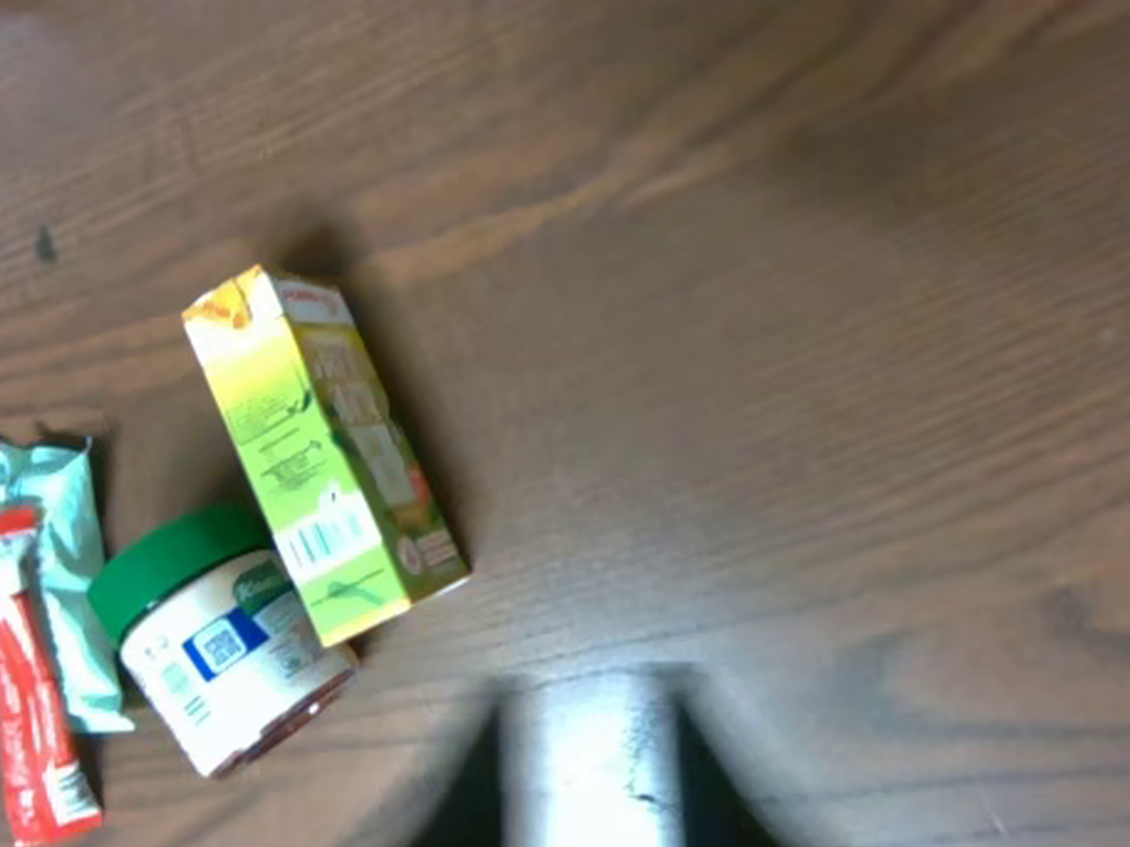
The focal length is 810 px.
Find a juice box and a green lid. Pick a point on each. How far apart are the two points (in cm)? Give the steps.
Juice box: pixel (365, 543), depth ≈ 27.1 cm
Green lid: pixel (216, 533), depth ≈ 29.3 cm
Offset in the image plane ≈ 6.0 cm
Depth offset = 29.3 - 27.1 = 2.2 cm
Total distance = sqrt(offset in the image plane^2 + depth offset^2) = sqrt(6.0^2 + 2.2^2) = 6.4 cm
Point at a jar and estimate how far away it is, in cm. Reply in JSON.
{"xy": [194, 603], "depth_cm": 27.8}
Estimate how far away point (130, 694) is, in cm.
35.7
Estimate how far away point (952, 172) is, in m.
0.280
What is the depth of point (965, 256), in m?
0.279
